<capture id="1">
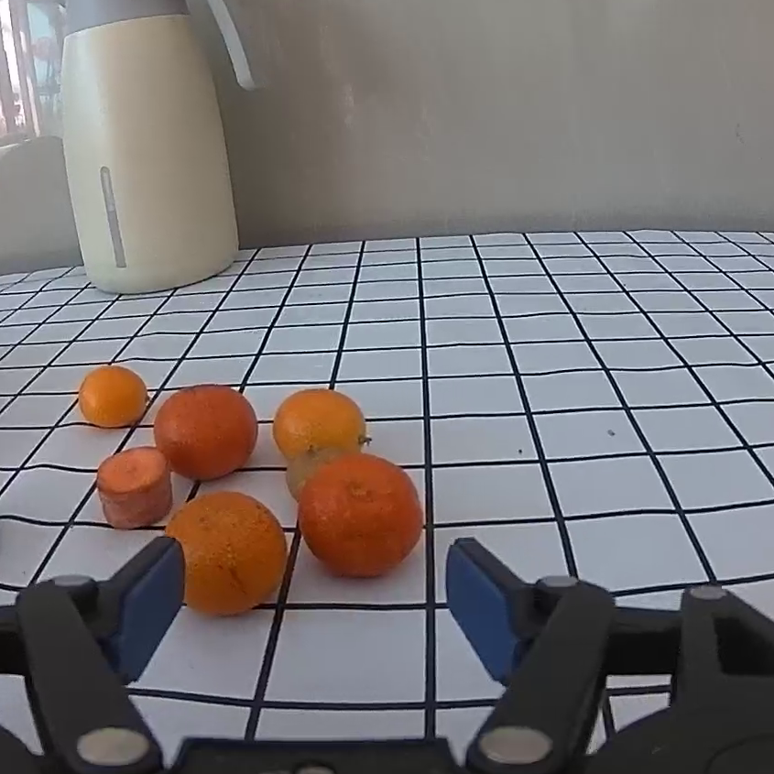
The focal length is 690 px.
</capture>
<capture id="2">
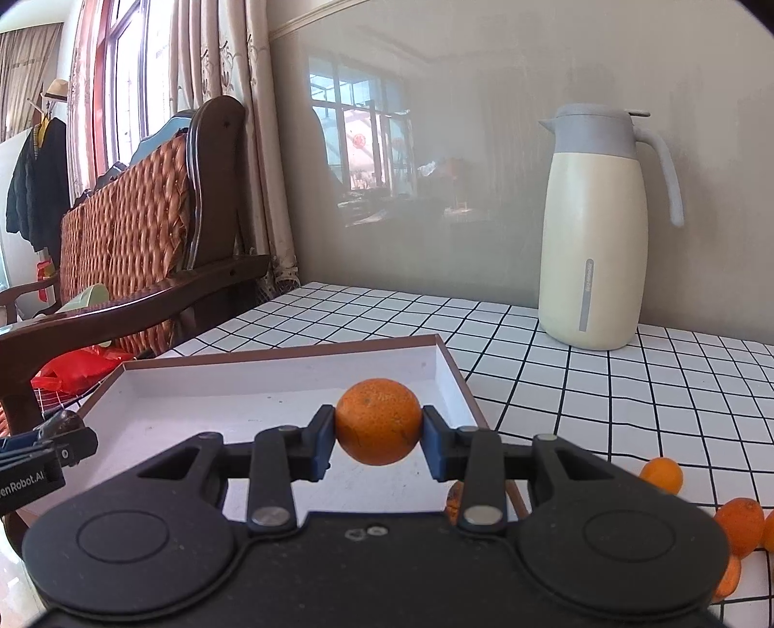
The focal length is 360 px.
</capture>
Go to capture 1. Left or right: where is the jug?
Left.
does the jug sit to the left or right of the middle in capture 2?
Right.
